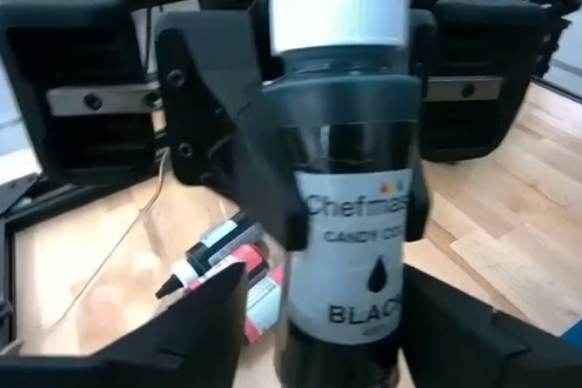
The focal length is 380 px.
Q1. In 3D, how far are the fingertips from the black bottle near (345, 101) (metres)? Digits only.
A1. 0.055

